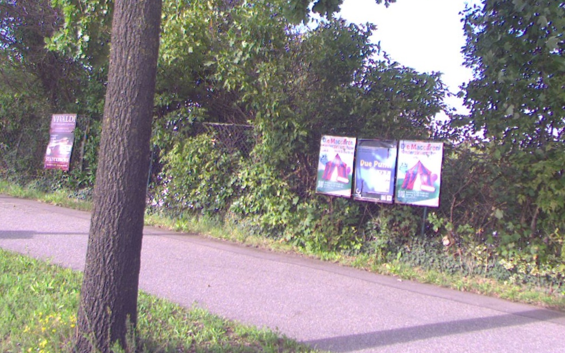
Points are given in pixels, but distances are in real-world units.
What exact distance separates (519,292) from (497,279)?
0.36 meters

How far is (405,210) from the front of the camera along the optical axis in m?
7.57

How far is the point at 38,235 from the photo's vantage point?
7.39 metres

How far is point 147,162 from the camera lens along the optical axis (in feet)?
10.8

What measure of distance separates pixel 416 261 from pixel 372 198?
1.06m

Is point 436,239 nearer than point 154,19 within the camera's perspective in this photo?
No

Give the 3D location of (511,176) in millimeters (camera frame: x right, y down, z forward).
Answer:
(3147, 1, 7412)

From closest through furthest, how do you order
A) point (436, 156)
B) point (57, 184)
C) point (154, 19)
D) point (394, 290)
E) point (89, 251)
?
1. point (154, 19)
2. point (394, 290)
3. point (89, 251)
4. point (436, 156)
5. point (57, 184)

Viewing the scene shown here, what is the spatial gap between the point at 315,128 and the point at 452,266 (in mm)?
2940

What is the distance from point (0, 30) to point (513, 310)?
1133 centimetres

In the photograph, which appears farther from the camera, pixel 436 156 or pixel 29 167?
pixel 29 167

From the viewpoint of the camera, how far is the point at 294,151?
843 cm

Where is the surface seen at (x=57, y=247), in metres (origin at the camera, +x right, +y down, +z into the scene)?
(-2.87, 0.87, 6.73)

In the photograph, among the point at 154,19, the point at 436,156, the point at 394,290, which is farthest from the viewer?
the point at 436,156

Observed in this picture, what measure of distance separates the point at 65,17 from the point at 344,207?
4.51 meters

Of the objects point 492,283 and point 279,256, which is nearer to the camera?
point 492,283

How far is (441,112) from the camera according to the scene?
822 centimetres

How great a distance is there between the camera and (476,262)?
7080 mm

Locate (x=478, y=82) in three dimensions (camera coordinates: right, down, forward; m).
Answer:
(2.91, -1.35, 8.04)

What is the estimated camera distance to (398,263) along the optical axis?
7388mm

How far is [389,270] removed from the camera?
7234mm

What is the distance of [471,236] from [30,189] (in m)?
9.20

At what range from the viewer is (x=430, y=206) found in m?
7.37
